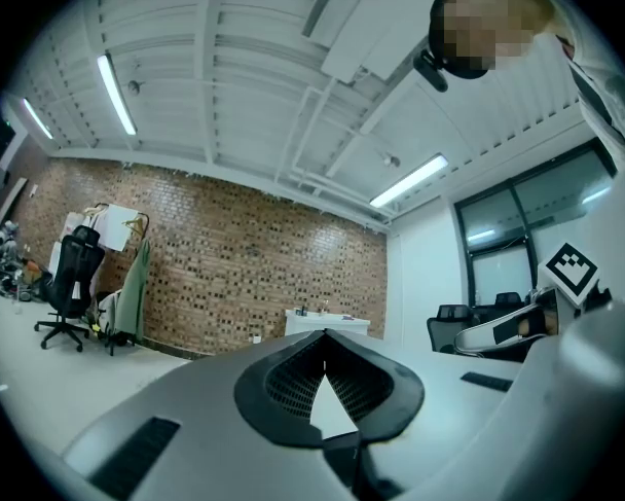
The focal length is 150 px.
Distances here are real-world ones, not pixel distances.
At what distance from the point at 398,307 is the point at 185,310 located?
3124 mm

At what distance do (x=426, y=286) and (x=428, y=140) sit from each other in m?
2.037

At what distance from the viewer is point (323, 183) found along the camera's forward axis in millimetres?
2283

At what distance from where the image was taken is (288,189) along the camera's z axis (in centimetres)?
230.1

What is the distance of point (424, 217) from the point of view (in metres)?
2.255

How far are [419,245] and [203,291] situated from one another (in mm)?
3215

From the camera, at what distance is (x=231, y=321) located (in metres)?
1.713

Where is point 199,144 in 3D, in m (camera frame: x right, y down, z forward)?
(-1.801, -1.675, 1.922)

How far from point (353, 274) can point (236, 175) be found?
96.08 inches

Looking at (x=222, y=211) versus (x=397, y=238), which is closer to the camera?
(x=222, y=211)

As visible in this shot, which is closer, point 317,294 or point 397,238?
point 317,294

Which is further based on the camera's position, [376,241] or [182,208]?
[376,241]

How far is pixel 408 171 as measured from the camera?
1.974m

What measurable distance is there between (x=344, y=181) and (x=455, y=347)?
264.0 centimetres

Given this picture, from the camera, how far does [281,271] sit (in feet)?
6.898

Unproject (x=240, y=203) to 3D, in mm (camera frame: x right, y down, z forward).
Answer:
(-1050, -684, 2117)

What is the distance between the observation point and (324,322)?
64.73 inches

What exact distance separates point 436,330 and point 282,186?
262.3cm

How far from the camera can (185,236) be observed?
173.6 centimetres

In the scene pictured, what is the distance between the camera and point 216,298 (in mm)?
1712

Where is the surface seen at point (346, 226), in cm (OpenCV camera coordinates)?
(61.2, -42.4, 272.0)
